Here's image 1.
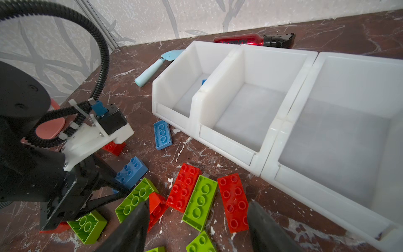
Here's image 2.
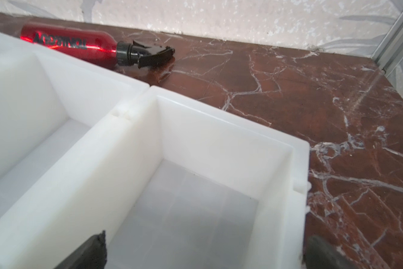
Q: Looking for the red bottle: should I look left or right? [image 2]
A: left
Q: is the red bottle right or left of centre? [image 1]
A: right
